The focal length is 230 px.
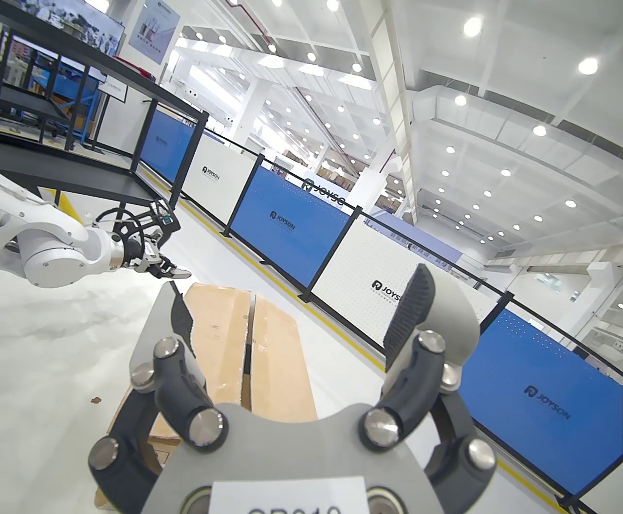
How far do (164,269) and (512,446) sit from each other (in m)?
2.886

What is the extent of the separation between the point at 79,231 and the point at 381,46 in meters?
5.848

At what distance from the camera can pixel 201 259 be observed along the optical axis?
2.112 meters

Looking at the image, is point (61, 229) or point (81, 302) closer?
point (61, 229)

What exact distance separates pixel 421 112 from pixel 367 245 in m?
6.037

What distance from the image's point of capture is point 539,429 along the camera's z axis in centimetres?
172.4

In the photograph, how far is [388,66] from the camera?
462.2cm

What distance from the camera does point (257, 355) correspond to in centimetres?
38.2

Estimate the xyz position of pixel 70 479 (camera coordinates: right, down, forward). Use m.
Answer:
(-0.293, 0.276, 0.254)

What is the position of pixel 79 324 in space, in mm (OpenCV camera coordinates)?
(-450, 134, 445)

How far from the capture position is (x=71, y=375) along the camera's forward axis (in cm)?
36.2

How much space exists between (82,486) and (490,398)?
2.643 m

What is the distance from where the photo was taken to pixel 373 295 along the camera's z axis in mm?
2335

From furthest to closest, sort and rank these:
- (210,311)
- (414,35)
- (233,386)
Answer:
(414,35) → (210,311) → (233,386)

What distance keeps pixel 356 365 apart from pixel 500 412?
4.184 feet

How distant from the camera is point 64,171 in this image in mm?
652

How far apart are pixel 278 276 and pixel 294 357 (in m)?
2.352

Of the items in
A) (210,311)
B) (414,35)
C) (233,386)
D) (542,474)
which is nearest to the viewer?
(233,386)

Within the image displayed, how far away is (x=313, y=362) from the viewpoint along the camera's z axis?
175.0 cm

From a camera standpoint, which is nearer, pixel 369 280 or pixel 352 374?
pixel 352 374

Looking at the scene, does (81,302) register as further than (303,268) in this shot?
No

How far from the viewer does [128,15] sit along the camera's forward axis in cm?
233.7

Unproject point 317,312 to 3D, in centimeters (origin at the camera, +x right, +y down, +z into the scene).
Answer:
(11.3, 60.4, 250.5)
